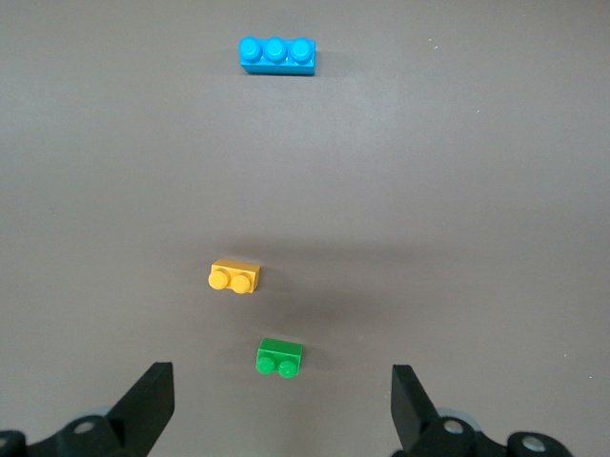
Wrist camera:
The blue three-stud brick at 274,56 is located 403 mm from the end effector's fingertips.
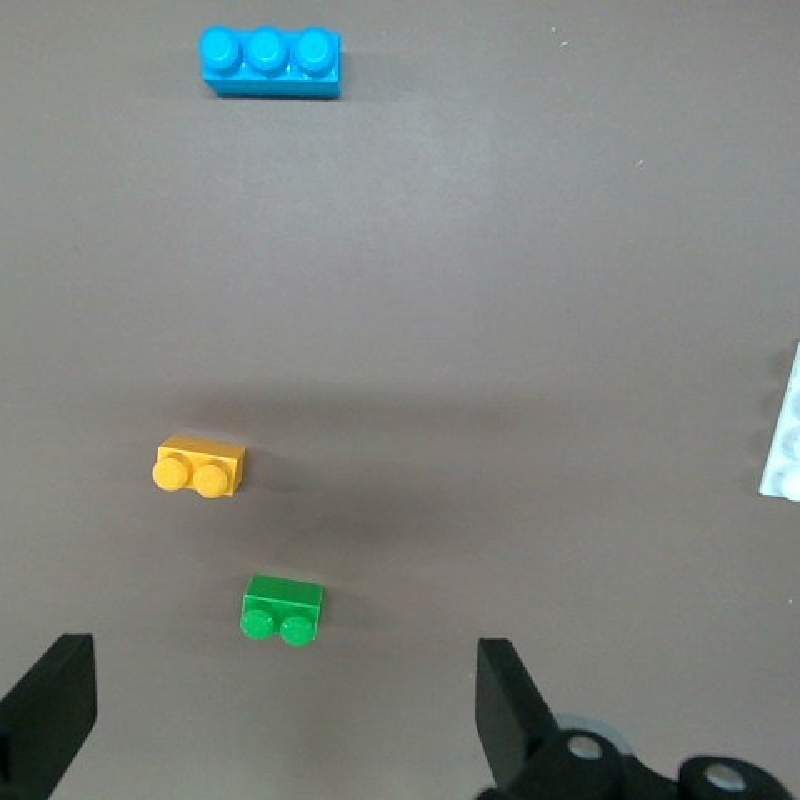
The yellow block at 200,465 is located 344 mm from the end effector's fingertips.
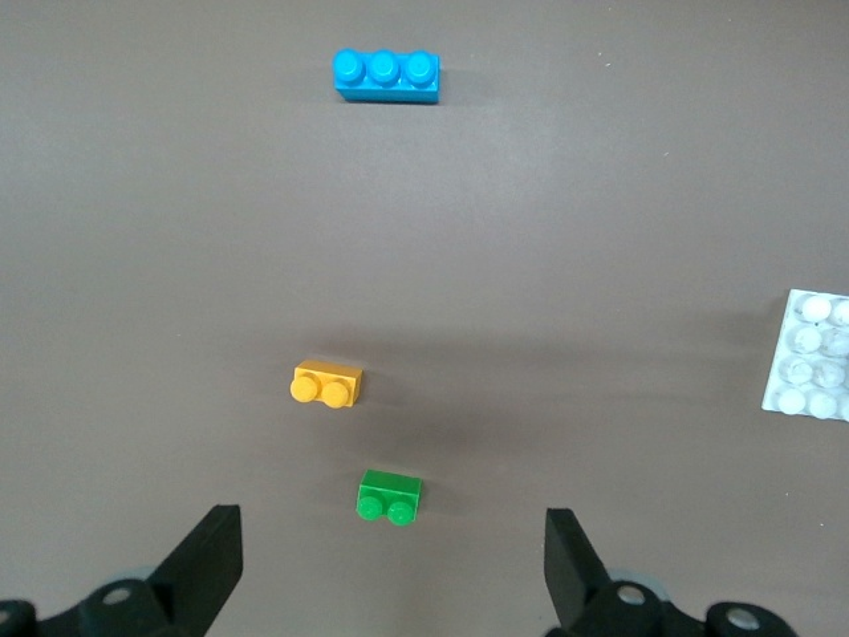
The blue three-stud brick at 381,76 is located 403 mm from the end effector's fingertips.
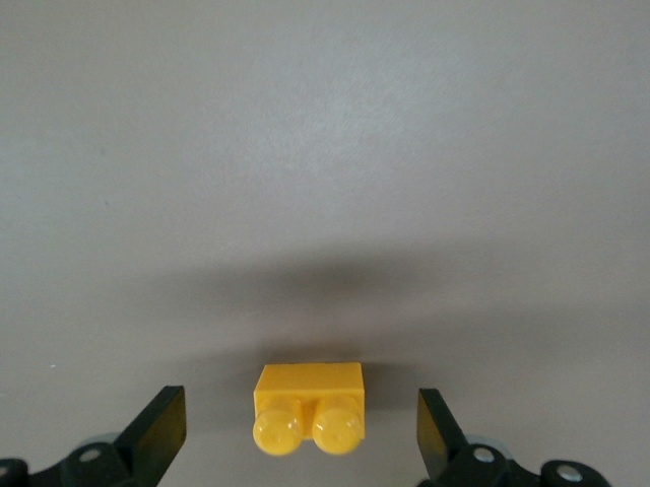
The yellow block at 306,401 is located 59 mm from the end effector's fingertips.
